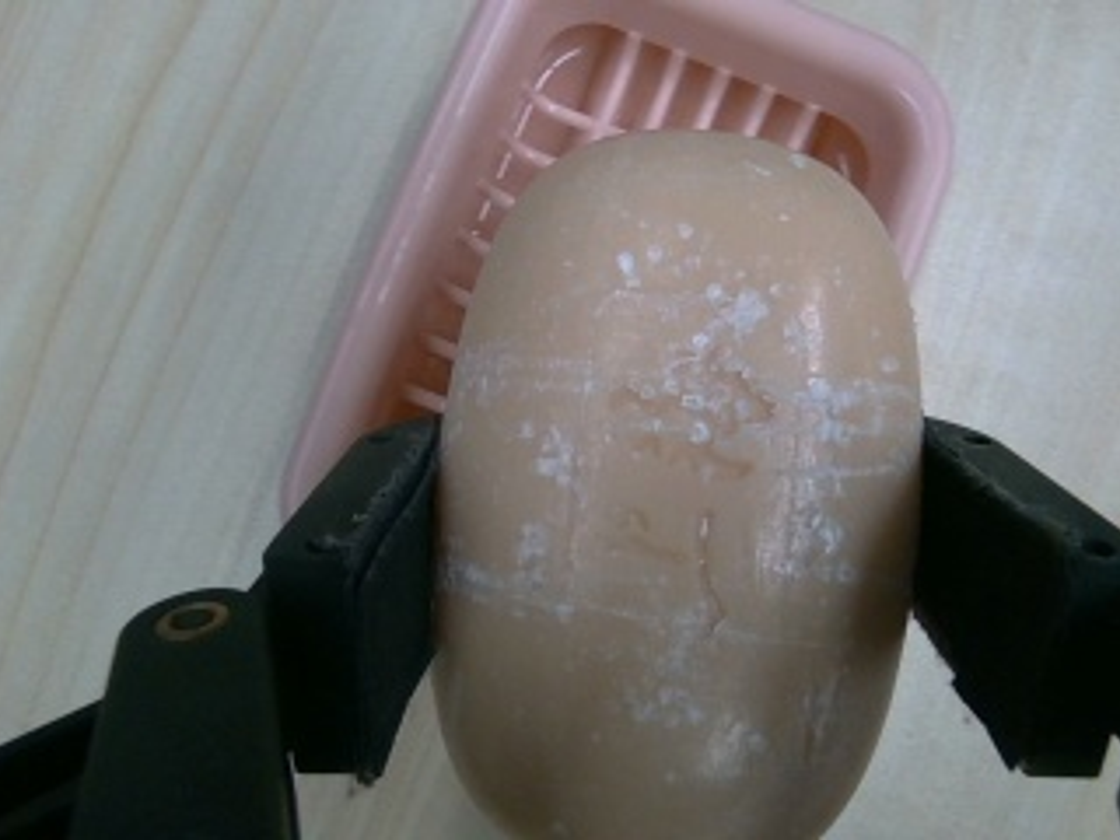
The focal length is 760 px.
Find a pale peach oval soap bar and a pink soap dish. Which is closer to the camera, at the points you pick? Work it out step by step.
Pale peach oval soap bar: at (680, 428), depth ≈ 7.5 cm
Pink soap dish: at (579, 71), depth ≈ 14.3 cm
Compare the depths: 7.5 < 14.3
Closer: pale peach oval soap bar
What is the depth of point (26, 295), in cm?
15.7
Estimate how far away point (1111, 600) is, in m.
0.066
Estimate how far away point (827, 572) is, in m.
0.076
